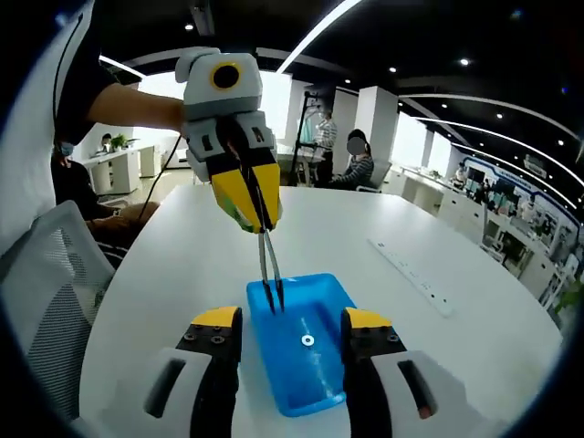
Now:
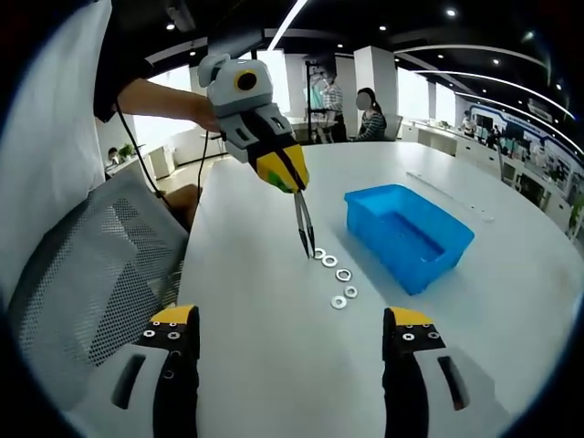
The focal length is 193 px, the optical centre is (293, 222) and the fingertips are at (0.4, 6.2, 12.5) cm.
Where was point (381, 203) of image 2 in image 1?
[304, 292]
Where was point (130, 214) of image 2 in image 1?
[66, 243]
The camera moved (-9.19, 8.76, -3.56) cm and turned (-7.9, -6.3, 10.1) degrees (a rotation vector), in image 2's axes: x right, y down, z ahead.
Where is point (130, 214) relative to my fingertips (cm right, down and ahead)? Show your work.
Match in image 1: (66, 243)
Lens distortion: too large to triangulate
Depth ~ 20.8 cm
Right of the camera ~ -23.7 cm
Down from the camera ~ -1.1 cm
Offset = (right, down, depth) - fingertips = (-23.7, -1.1, 20.8) - (0.4, 6.2, 12.5) = (-24.1, -7.3, 8.3) cm
Between the fingers? no
